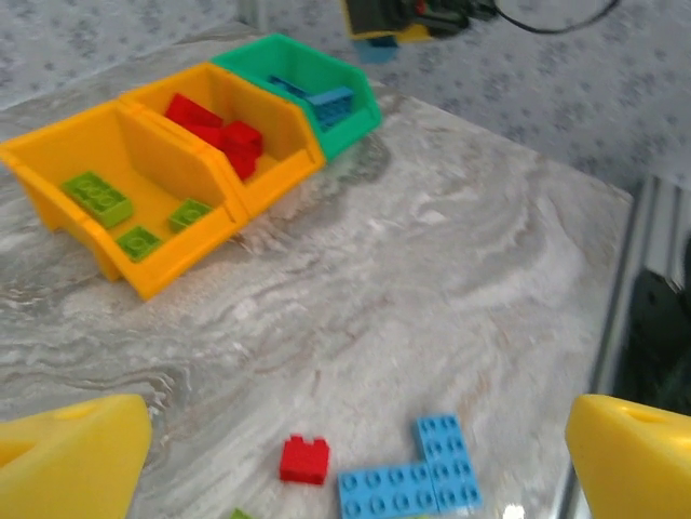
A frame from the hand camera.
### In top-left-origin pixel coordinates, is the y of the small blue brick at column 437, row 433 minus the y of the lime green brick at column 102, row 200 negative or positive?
positive

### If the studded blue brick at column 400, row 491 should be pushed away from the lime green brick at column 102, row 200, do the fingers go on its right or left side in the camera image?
left

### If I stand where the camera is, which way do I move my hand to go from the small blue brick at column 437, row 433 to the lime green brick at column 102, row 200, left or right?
left

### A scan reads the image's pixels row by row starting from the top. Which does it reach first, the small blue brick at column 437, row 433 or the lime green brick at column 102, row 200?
the lime green brick

